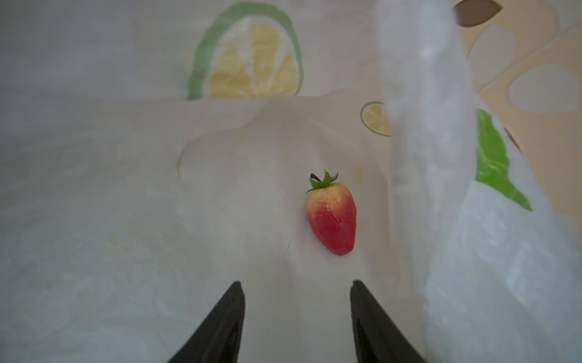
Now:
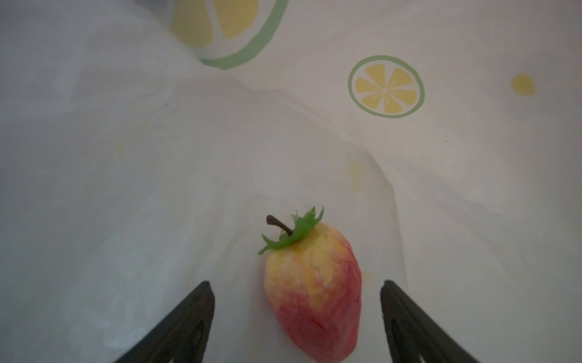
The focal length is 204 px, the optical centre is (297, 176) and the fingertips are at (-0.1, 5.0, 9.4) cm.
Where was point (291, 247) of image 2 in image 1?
[322, 188]
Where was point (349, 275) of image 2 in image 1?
[349, 203]
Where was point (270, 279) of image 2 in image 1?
[311, 200]
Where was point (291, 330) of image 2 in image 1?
[320, 225]
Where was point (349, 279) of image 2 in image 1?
[349, 205]
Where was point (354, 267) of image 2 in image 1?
[352, 201]
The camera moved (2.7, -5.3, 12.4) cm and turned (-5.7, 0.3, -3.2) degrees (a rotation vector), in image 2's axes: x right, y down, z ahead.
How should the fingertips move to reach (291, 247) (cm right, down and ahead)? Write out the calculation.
Same point in image 1: (322, 188)
Lens distortion: small
Corrected for the turn = (322, 188) rotated by (5.7, -0.3, 3.2) degrees = (321, 169)
Disparity in y = 169 - 247 = -78 px
Pixels from centre = 169 - 176 = -7 px
Depth = (focal length · move down - pixels from centre · move ahead) / disparity = (204 · (-5.3) - (-7) · 12.4) / (-78) = (-1081.2 - (-86.8)) / (-78) = -994.4 / (-78) = 12.7 cm
Right of the camera ≈ -0.4 cm
Down from the camera ≈ 4.2 cm
From the fingertips = (right, down, depth) - fingertips = (-0.4, 4.2, 12.7) - (-0.1, 5.0, 9.4) = (-0.3, -0.8, 3.3) cm
Between the fingers? no
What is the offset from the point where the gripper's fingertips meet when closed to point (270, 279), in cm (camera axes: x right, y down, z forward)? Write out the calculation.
Same point in image 1: (311, 200)
Lens distortion: small
Corrected for the turn = (311, 200) rotated by (5.7, -0.3, 3.2) degrees = (309, 180)
Disparity in y = 180 - 279 = -99 px
Pixels from centre = 180 - 176 = 4 px
Depth = (focal length · move down - pixels from centre · move ahead) / disparity = (204 · (-5.3) - 4 · 12.4) / (-99) = (-1081.2 - 49.6) / (-99) = -1130.8 / (-99) = 11.4 cm
Right of the camera ≈ -1.5 cm
Down from the camera ≈ 5.4 cm
From the fingertips = (right, down, depth) - fingertips = (-1.5, 5.4, 11.4) - (-0.1, 5.0, 9.4) = (-1.4, 0.4, 2.0) cm
Between the fingers? no
